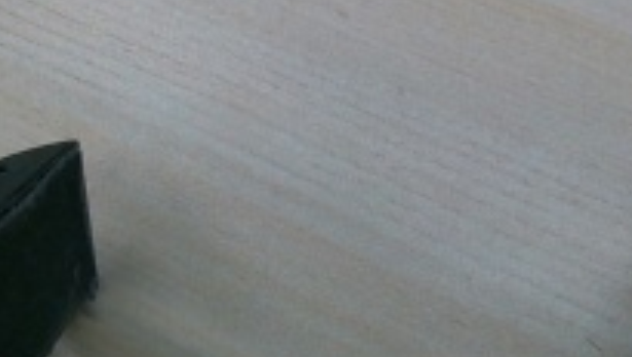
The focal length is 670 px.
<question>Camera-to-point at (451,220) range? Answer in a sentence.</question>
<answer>I'd say 0.104 meters.</answer>
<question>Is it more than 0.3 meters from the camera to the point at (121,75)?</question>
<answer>no</answer>
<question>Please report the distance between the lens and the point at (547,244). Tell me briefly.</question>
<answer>0.102 meters or so.</answer>
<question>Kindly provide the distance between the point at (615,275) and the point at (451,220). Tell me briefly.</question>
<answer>Close to 0.026 meters.</answer>
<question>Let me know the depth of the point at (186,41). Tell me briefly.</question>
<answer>0.118 meters from the camera.</answer>
